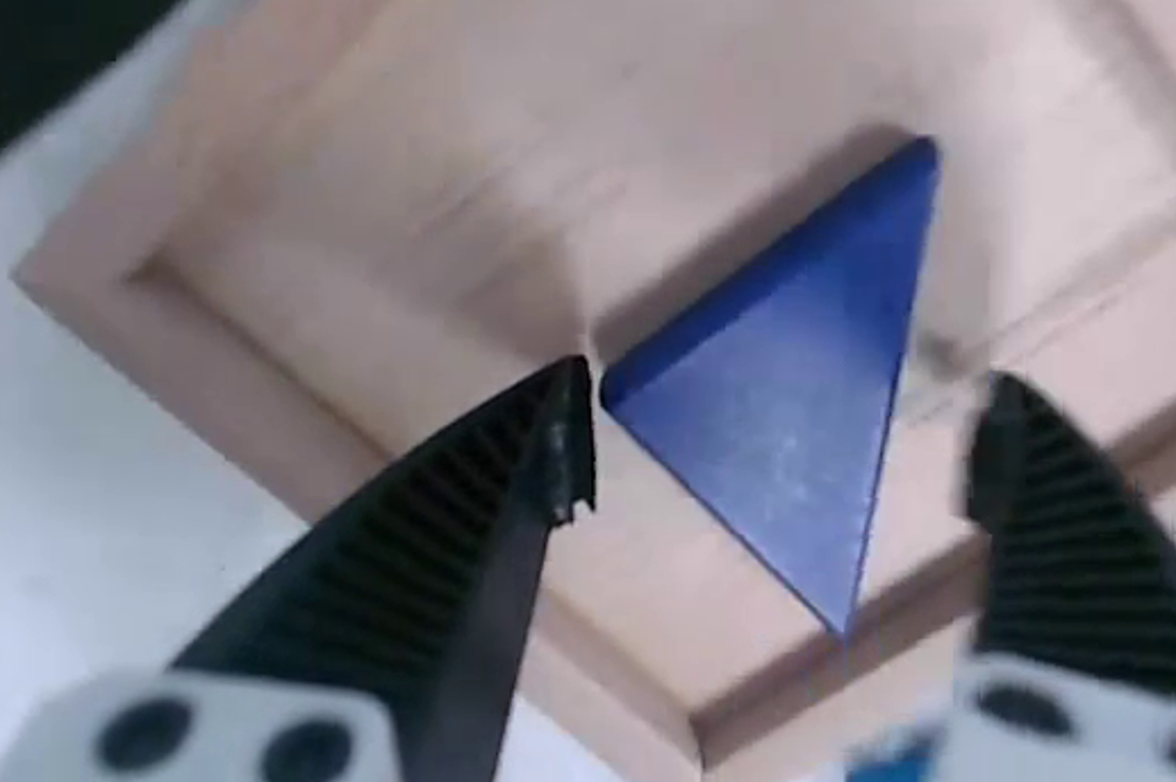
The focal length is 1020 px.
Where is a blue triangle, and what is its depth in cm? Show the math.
Position in the image: (797, 405)
Opposite edges: (643, 341), (898, 392)
Apparent span = √((898 - 643)² + (392 - 341)²) = 260 px
Real span ≈ 2.9 cm
Distance from the camera = focal length × real span / apparent span = 1020 × 2.9 / 260 = 11.4 cm
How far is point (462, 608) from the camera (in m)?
0.09
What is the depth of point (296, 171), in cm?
11.1
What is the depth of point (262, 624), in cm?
8.5
